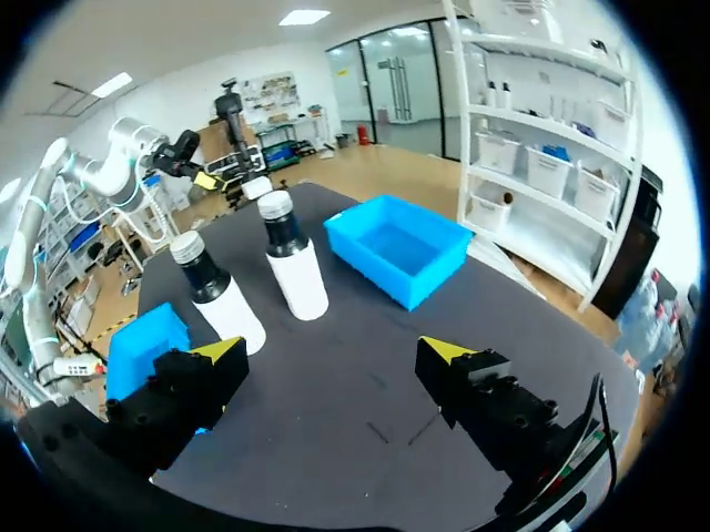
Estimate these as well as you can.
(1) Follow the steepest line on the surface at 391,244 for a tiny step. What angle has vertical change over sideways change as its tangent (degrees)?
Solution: 2
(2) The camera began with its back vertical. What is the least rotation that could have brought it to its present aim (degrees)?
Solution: 41
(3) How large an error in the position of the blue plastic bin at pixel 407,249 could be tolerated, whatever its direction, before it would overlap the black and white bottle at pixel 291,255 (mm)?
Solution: 74
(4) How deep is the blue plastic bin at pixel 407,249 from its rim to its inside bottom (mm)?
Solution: 67
